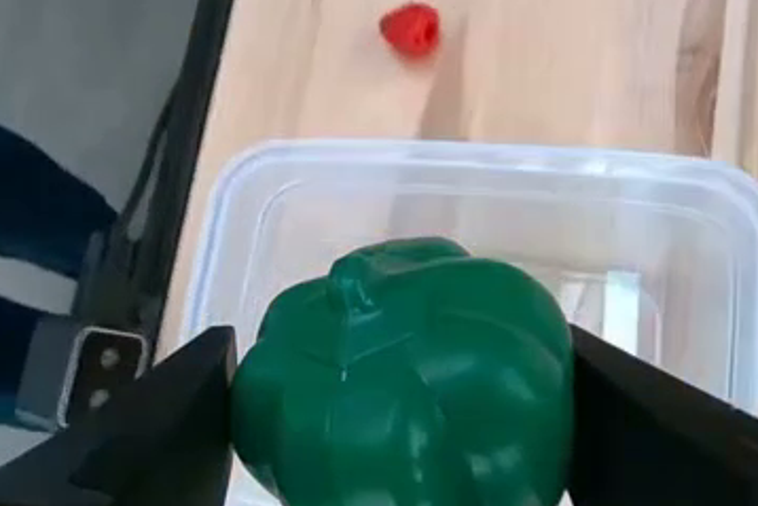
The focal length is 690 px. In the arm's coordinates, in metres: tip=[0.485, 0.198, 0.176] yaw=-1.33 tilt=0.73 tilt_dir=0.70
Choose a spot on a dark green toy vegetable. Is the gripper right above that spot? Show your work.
Dark green toy vegetable: at (401, 388)
Where the gripper would land: (399, 354)
Error right in the picture ≈ 0.008 m
Error up in the picture ≈ -0.007 m
Picture right, in the arm's axes = (cos(yaw), sin(yaw)) = (cos(-1.33), sin(-1.33)) = (0.238, -0.971)
Picture up, in the arm's axes = (-sin(yaw), cos(yaw)) = (0.971, 0.238)
Move = error right · picture right + error up · picture up = 0.008 · (0.238, -0.971) + (-0.007) · (0.971, 0.238) = (-0.005, -0.009) m
New position = tip + move = (0.485, 0.198) + (-0.005, -0.009) = (0.480, 0.189) m
Distance to move = √((-0.005)² + (-0.009)²) = 0.010 m
Lined up (within 0.02 m)? 0.010 < 0.02, so yes
